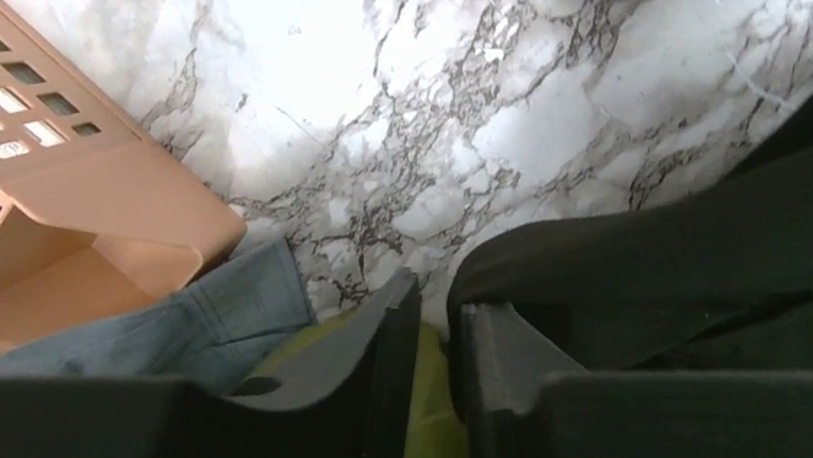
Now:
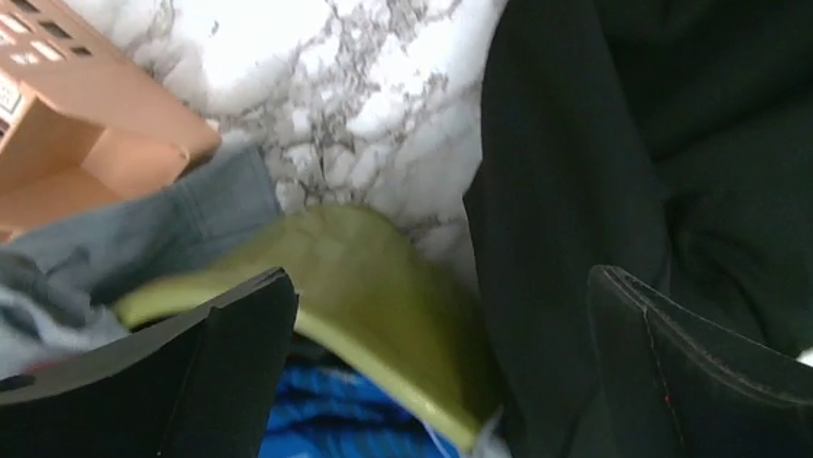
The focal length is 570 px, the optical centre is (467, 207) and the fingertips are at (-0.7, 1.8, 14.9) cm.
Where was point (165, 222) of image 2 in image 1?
[175, 329]
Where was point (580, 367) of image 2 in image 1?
out of view
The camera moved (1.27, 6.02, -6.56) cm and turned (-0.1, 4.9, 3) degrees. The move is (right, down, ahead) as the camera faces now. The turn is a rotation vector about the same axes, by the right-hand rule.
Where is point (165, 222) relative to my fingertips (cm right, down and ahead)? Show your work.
Match in image 1: (175, 329)
Lens distortion: small
Corrected for the turn = (175, 329) rotated by (0.1, -4.9, -3) degrees = (118, 351)
Shift in y = 351 - 222 = 129 px
Pixels from centre = 351 - 207 = 144 px
Depth = (focal length * move down - pixels from centre * move ahead) / shift = (570 * 6.02 - 144 * (-6.56)) / 129 = (3431.4 - (-944.64)) / 129 = 4376.04 / 129 = 33.9 cm
Right of the camera ~ -18.1 cm
Down from the camera ~ 0.9 cm
From the fingertips = (right, down, depth) - fingertips = (-18.1, 0.9, 33.9) - (-0.7, 1.8, 14.9) = (-17.4, -0.9, 19.0) cm
Would closing now pinch that exact spot? no
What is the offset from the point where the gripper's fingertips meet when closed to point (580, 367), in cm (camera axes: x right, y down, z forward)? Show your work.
Match in image 1: out of view, so can't triangulate
Estimated depth ~ 22.3 cm
Right of the camera = (x - centre x) * depth / focal length = (580 - 467) * 22.3 / 570 = 4.4 cm
Down from the camera = (y - centre y) * depth / focal length = (367 - 207) * 22.3 / 570 = 6.3 cm
From the fingertips = (right, down, depth) - fingertips = (4.4, 6.3, 22.3) - (-0.7, 1.8, 14.9) = (5.1, 4.5, 7.4) cm
Would closing now pinch that exact spot? no
